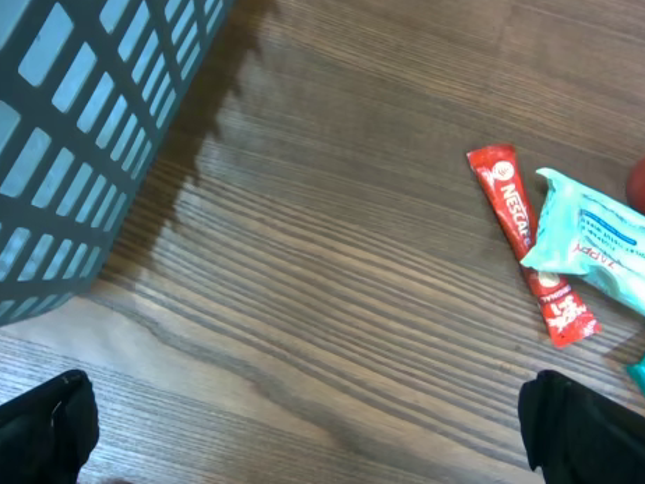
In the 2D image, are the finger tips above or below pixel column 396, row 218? below
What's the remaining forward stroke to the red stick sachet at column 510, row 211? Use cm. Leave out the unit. 23.4
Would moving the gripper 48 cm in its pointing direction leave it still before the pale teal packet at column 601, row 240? no
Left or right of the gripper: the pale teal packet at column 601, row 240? right
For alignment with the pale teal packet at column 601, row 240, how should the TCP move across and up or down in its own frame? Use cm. right: 19.4, down: 6.6
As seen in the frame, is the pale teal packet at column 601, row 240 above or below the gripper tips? above
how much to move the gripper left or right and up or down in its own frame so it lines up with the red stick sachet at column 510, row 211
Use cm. right: 14.2, down: 5.8
